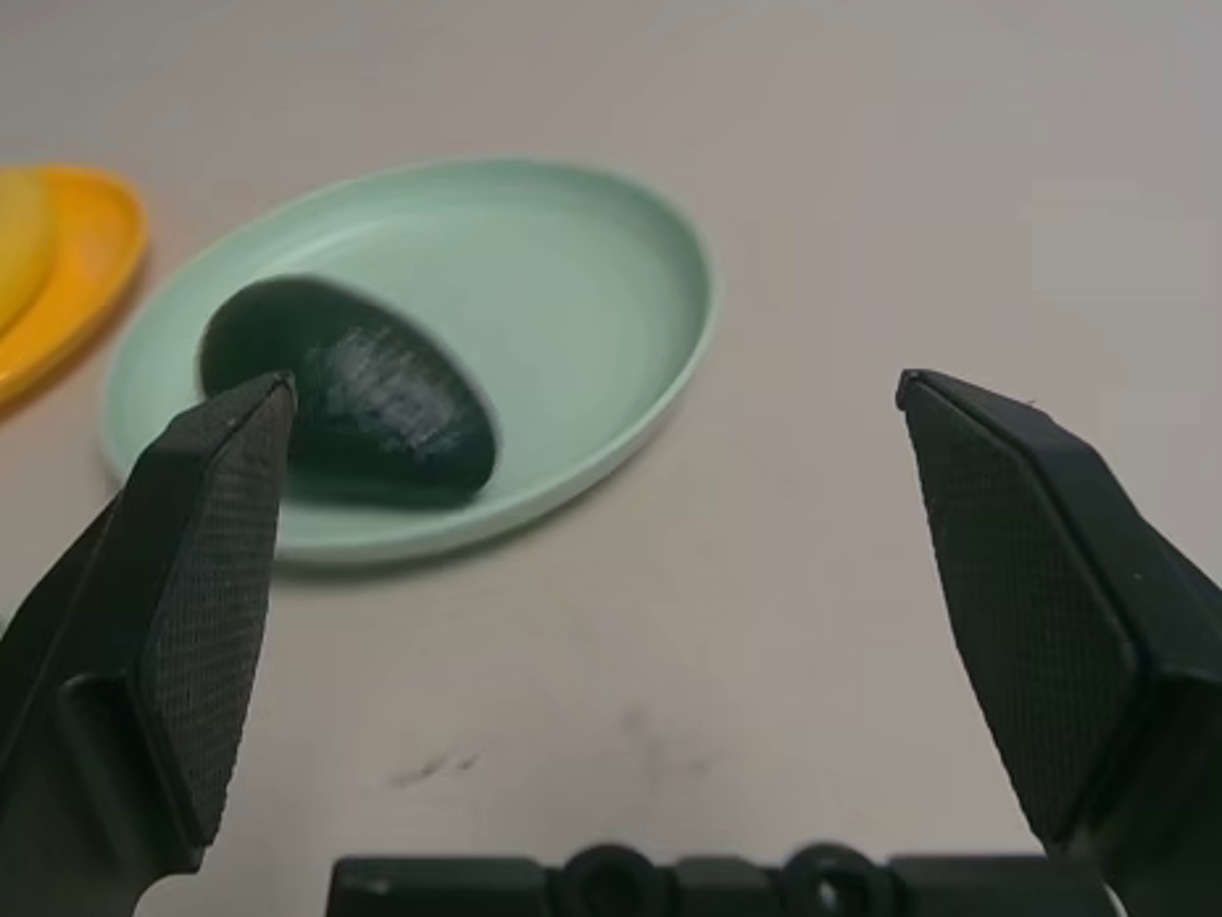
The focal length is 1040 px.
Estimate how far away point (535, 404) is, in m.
0.282
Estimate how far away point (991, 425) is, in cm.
10.5
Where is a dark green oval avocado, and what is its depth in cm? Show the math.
Pixel: (388, 428)
Opposite edges: (246, 287), (446, 504)
Span in the image = √((446 - 246)² + (504 - 287)²) = 295 px
Physical span ≈ 7.6 cm
Depth = focal length × physical span / span in the image = 1040 × 7.6 / 295 = 26.8 cm
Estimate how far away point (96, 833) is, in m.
0.081
